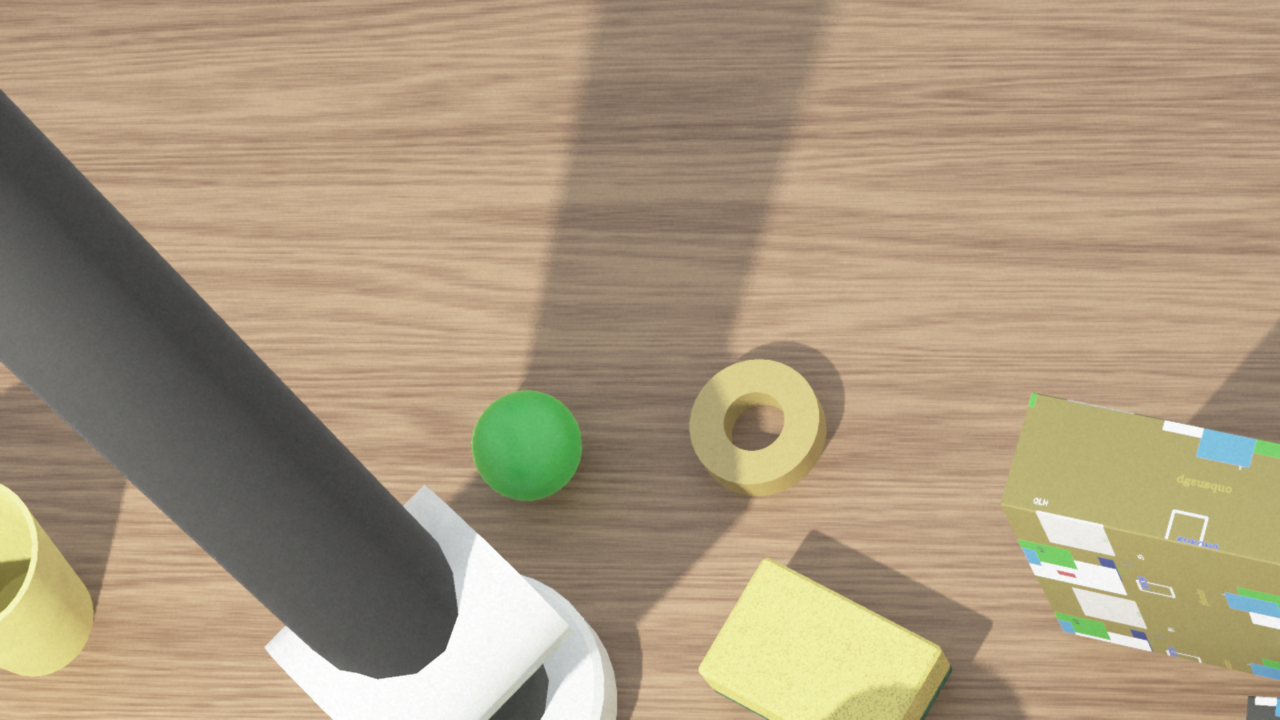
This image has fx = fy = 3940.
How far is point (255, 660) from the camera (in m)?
2.056
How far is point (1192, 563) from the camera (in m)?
1.771
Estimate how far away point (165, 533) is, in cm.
209.4
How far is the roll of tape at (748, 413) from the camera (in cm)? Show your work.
True size ≈ 7.1 cm
Opposite edges: (722, 370), (793, 484)
Apparent size = sqrt((793 - 722)^2 + (484 - 370)^2) = 134 px
Depth = focal length * true size / apparent size = 3940 * 7.1 / 134 = 208.8 cm
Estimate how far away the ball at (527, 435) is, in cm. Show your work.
True size ≈ 5.6 cm
Opposite edges: (527, 390), (527, 500)
Apparent size = 500 - 390 = 110 px
Depth = focal length * true size / apparent size = 3940 * 5.6 / 110 = 200.6 cm
